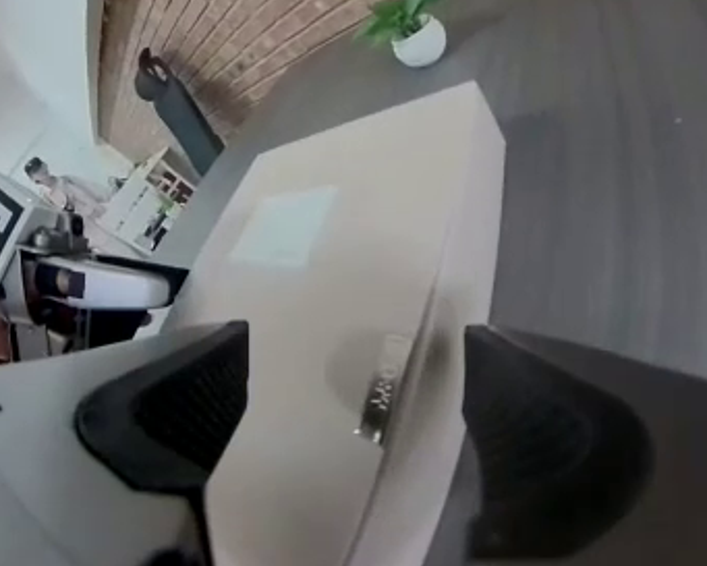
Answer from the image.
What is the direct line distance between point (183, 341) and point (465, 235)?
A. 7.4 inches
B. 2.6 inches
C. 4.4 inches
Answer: C
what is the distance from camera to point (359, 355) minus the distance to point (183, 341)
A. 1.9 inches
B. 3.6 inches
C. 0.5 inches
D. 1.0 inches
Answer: A
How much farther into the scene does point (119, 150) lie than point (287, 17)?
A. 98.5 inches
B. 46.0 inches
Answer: A
